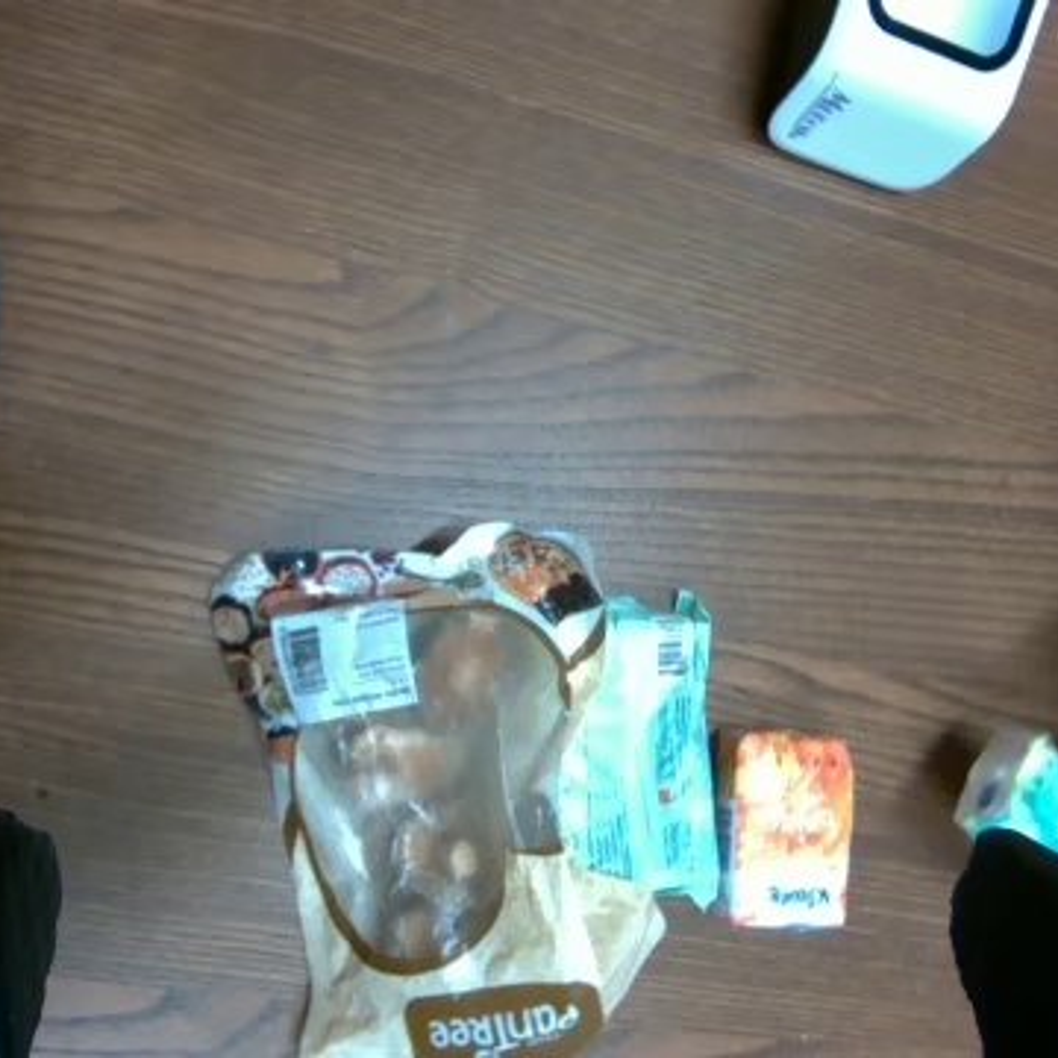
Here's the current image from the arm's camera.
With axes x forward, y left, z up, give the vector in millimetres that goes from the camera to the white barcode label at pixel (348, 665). (337, 53, -47)
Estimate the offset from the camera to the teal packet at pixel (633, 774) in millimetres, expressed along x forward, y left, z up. (374, -53, -95)
